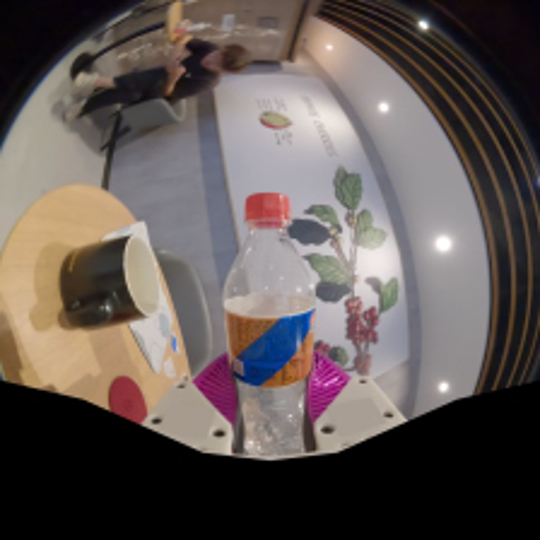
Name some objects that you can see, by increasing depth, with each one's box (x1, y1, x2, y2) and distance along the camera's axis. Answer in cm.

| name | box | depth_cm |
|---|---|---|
| red round coaster | [108, 376, 147, 424] | 20.1 |
| white paper napkin | [101, 222, 176, 378] | 37.9 |
| gray chair | [101, 99, 186, 152] | 94.8 |
| gray chair | [154, 248, 212, 376] | 107.4 |

